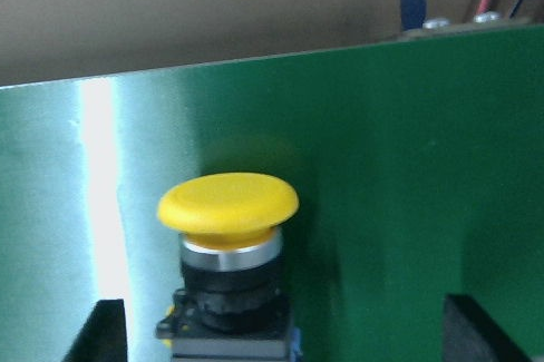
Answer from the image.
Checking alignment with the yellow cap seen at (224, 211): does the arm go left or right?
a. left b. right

a.

